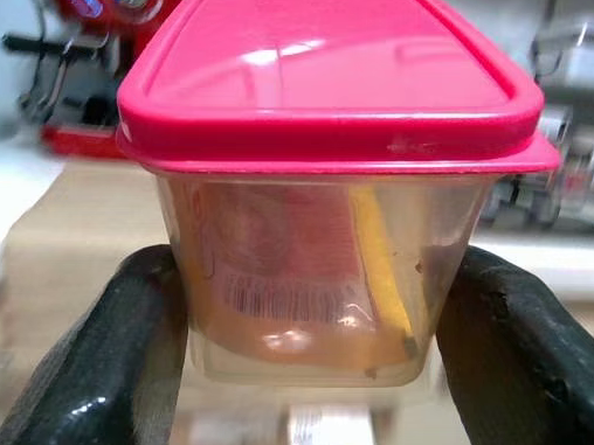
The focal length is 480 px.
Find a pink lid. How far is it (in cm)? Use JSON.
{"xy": [347, 77], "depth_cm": 7.4}
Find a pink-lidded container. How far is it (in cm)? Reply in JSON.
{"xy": [326, 127], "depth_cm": 6.0}
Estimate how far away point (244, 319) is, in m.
0.093
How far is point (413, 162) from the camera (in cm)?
6.3
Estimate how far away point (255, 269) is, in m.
0.084
